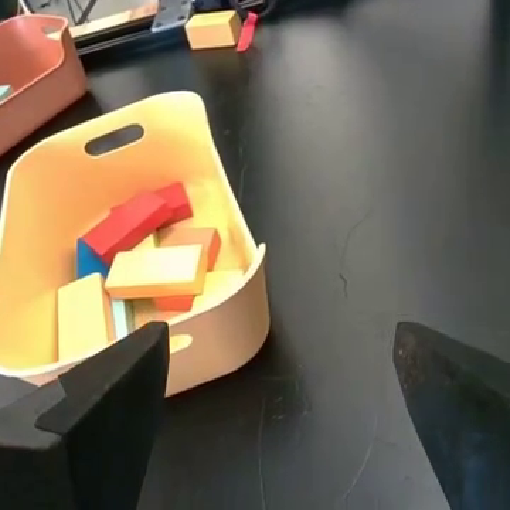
the yellow bin at x=41, y=255 sideways correction (cm; positive means right) = -15
the yellow bin at x=41, y=255 along-axis offset from the fingertips (cm) = 19
